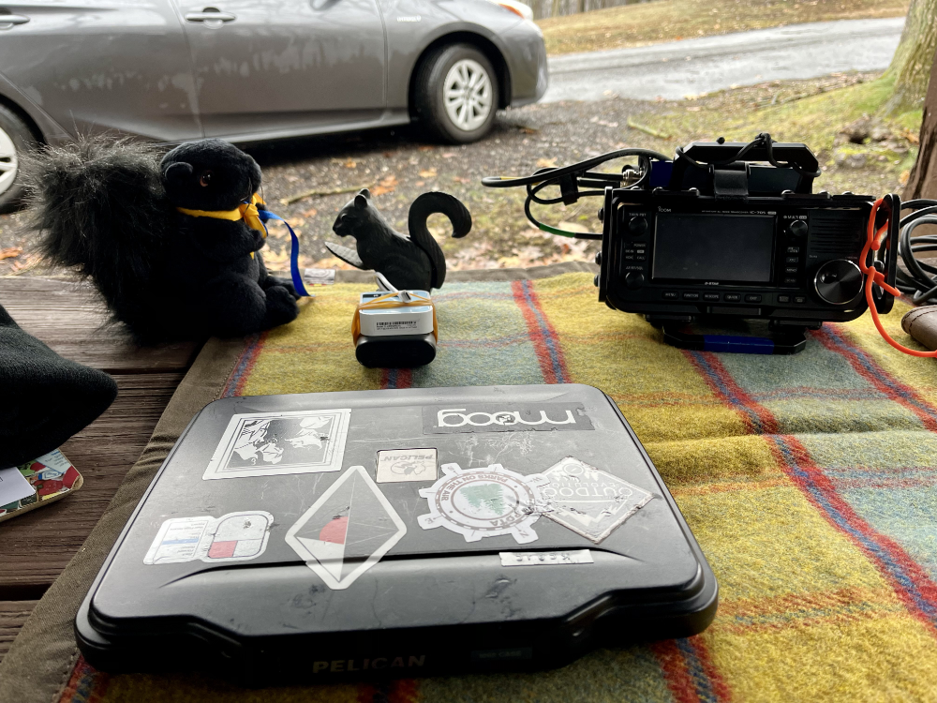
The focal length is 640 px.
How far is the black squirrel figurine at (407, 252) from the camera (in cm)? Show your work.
Edge pixels: (335, 220), (445, 276)
True span ~ 17.1 cm
Span in the image = sqrt((445 - 335)**2 + (276 - 220)**2) = 123 px
Depth = focal length * true span / span in the image = 640 * 17.1 / 123 = 89.0 cm
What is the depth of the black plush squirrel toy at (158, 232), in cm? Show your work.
Edge pixels: (38, 230), (265, 230)
True span ~ 28.0 cm
Span in the image = 265 - 38 = 227 px
Depth = focal length * true span / span in the image = 640 * 28.0 / 227 = 78.9 cm
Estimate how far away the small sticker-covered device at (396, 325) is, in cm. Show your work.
Edge pixels: (354, 338), (436, 337)
True span ~ 9.8 cm
Span in the image = sqrt((436 - 354)**2 + (338 - 337)**2) = 82 px
Depth = focal length * true span / span in the image = 640 * 9.8 / 82 = 76.5 cm
